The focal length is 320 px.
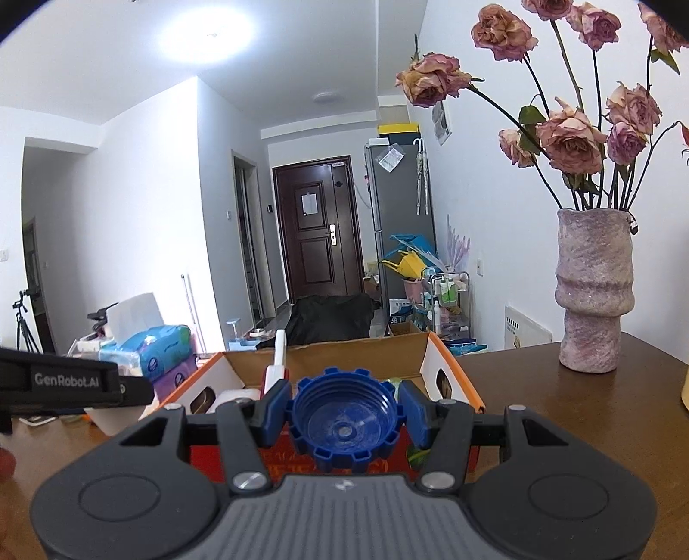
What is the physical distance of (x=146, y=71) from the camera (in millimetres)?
1778

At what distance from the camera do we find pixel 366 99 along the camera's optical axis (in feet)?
11.436

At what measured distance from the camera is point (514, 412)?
0.271 feet

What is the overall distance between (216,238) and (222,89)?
1.672 meters

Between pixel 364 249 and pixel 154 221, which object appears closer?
pixel 154 221

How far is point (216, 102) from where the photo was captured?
8.710 feet

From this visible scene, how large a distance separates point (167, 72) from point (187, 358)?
9.726 feet

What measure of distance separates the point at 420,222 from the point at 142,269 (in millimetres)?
2712

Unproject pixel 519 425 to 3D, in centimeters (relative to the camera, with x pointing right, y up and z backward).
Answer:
(4.8, -3.1, -7.5)

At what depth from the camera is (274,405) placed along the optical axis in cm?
10.9

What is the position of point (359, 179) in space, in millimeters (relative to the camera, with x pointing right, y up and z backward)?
(199, 1930, -4426)

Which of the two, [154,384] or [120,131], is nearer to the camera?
[154,384]

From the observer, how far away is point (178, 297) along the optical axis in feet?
8.797

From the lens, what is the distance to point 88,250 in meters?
2.658

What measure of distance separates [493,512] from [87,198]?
402.0cm

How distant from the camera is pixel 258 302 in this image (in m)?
3.851
